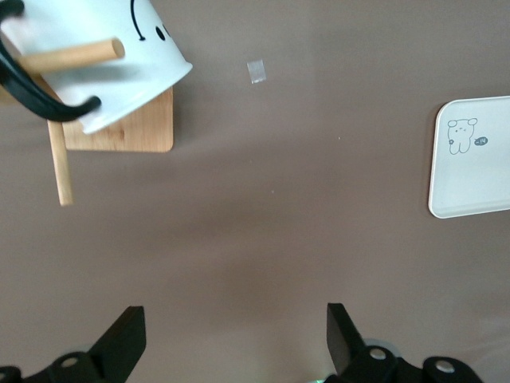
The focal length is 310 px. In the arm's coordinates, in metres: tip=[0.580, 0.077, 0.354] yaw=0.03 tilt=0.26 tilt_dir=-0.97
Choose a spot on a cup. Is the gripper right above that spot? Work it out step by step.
Cup: pixel (126, 83)
Where the gripper would land: (219, 168)
Error right in the picture ≈ -0.053 m
Error up in the picture ≈ 0.119 m
Picture right, in the arm's axes = (cos(yaw), sin(yaw)) = (cos(0.03), sin(0.03)) = (1.000, 0.030)
Picture up, in the arm's axes = (-sin(yaw), cos(yaw)) = (-0.030, 1.000)
Move = error right × picture right + error up × picture up = -0.053 × (1.000, 0.030) + 0.119 × (-0.030, 1.000) = (-0.057, 0.117) m
Goal = tip + move = (0.580, 0.077) + (-0.057, 0.117) = (0.523, 0.194) m
Length of the move = √((-0.057)² + 0.117²) = 0.130 m
Lined up (within 0.02 m)? 0.130 ≥ 0.02, so no
